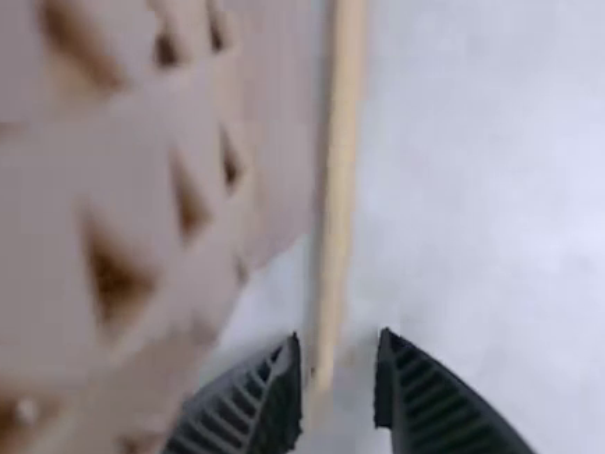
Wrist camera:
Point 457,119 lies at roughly 113 millimeters from the camera.
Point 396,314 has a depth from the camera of 131 millimeters.
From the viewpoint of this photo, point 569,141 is 113 millimeters away.
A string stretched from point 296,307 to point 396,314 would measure 21 millimeters.
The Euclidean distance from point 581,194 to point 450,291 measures 31 millimeters.
